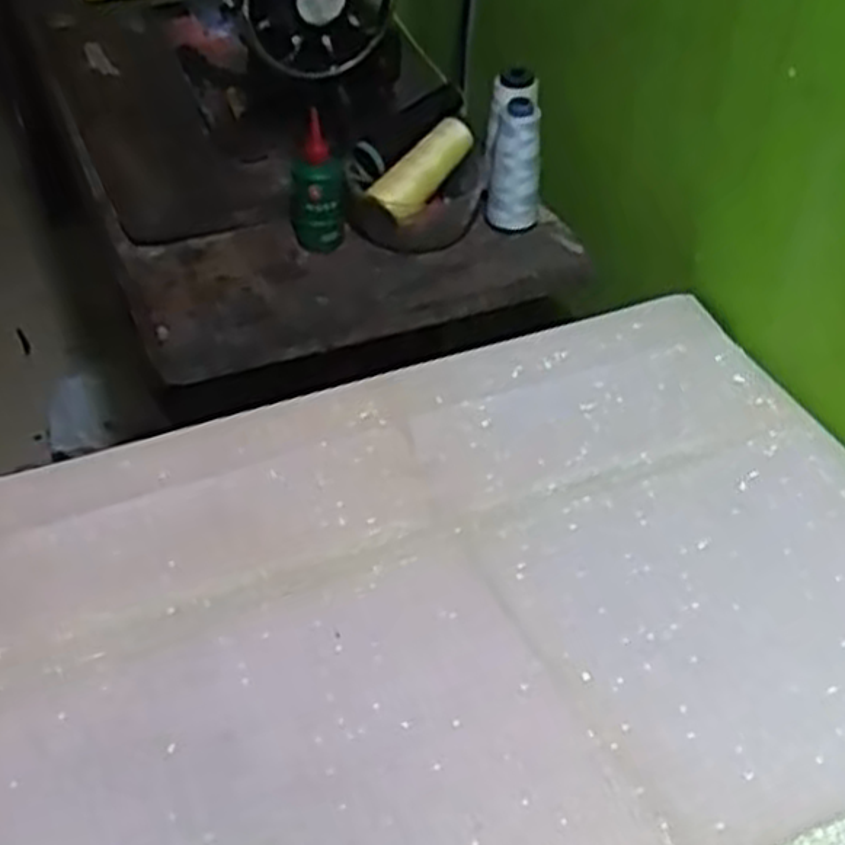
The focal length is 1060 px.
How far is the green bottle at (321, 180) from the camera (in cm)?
91.5
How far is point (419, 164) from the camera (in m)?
0.907
